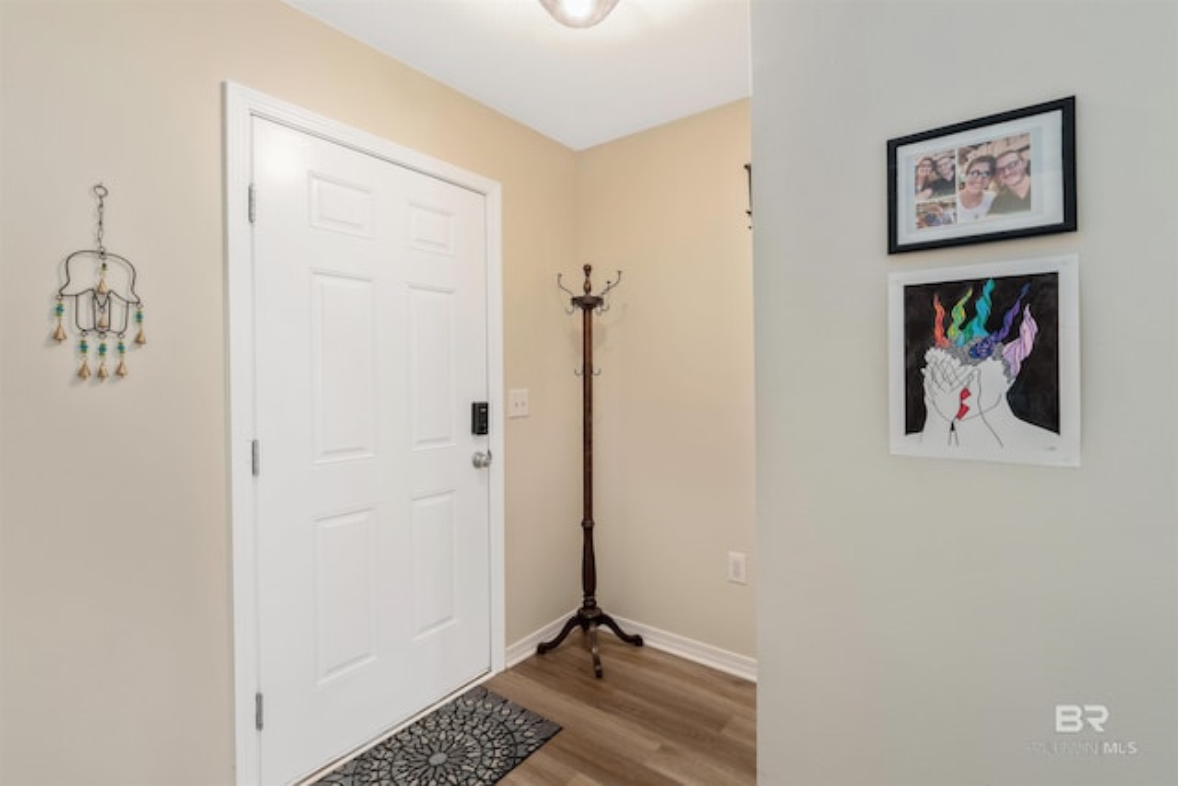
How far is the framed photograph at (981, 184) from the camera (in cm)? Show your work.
Endpoints: (886, 187), (1076, 163)
True span ≈ 33.9 cm
Span in the image = sqrt((1076 - 886)^2 + (187 - 163)^2) = 192 px
Focal length ≈ 540 px
Depth = focal length * true span / span in the image = 540 * 33.9 / 192 = 95.3 cm
